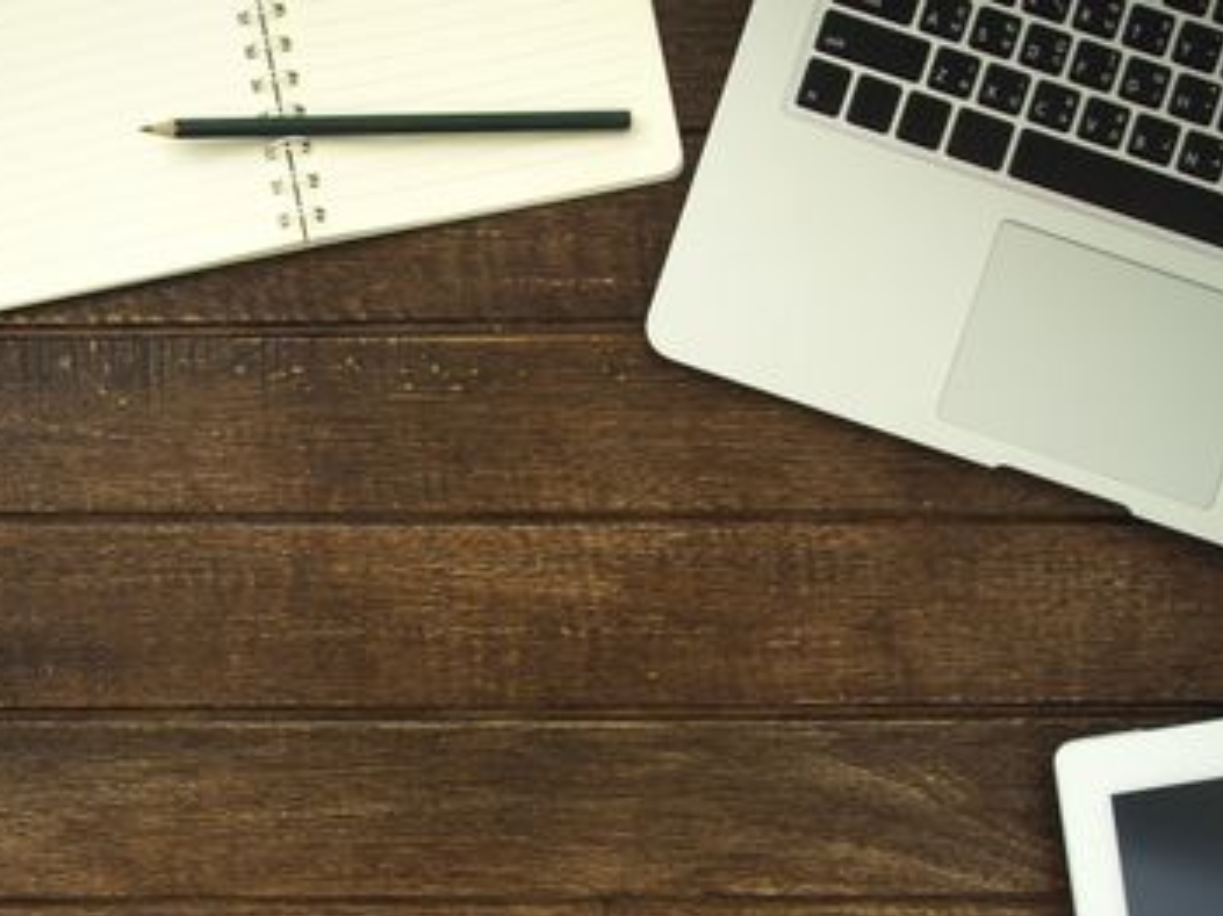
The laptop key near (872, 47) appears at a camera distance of 92.9 cm.
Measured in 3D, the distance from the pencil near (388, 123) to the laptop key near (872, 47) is 17.7 cm.
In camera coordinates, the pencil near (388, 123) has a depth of 94.2 cm.
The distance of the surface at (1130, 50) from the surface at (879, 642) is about 23.0 cm.
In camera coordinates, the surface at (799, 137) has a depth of 93.3 cm.
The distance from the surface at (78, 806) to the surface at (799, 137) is 35.8 cm.
